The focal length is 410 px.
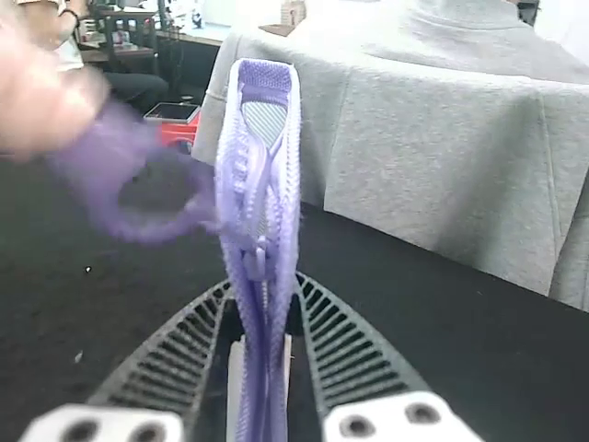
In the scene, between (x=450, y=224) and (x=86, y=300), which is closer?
(x=86, y=300)

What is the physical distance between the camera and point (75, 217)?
463mm

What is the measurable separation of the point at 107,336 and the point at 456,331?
29.8 cm

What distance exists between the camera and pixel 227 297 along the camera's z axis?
4.83 inches

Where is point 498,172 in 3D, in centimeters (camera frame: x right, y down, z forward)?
(21.7, -5.4, 45.8)

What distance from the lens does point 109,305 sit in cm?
36.2

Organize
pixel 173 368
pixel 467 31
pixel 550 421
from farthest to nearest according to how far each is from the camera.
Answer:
pixel 467 31 > pixel 550 421 > pixel 173 368

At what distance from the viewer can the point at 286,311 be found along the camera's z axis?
122mm

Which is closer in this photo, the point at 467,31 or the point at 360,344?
the point at 360,344

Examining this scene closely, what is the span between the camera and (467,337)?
0.367 metres

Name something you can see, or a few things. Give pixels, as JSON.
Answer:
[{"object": "pouch", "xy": [265, 119]}]

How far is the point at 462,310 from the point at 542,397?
95 mm

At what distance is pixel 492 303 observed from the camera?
1.335 ft

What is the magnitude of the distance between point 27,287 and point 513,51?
552 millimetres

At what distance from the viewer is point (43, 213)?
46.5cm

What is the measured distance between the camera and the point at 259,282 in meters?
0.129

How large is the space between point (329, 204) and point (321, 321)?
0.441 meters

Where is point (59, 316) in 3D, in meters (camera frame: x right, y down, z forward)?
(-0.203, 0.079, 0.348)
